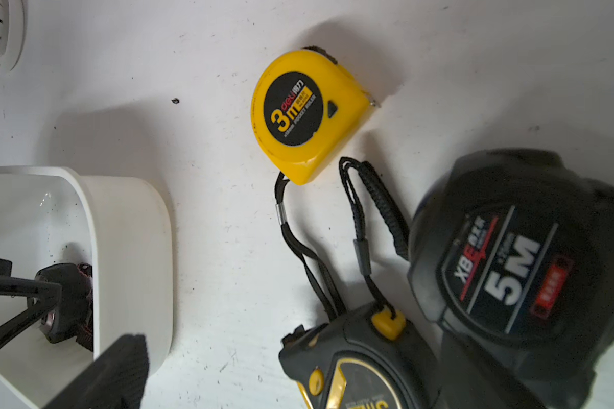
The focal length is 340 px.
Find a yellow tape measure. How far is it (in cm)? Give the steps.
Position in the image: (311, 104)
Edges: (263, 151), (342, 66)
Size in pixels = sqrt((342 - 263)^2 + (151 - 66)^2) = 116 px
Actual size ≈ 5.7 cm
Distance from the camera = focal length * actual size / size in pixels = 340 * 5.7 / 116 = 16.7 cm
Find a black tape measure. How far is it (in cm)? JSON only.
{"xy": [362, 368], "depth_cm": 14.6}
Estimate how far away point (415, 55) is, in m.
0.167
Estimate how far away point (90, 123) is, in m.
0.333
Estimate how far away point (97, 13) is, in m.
0.324
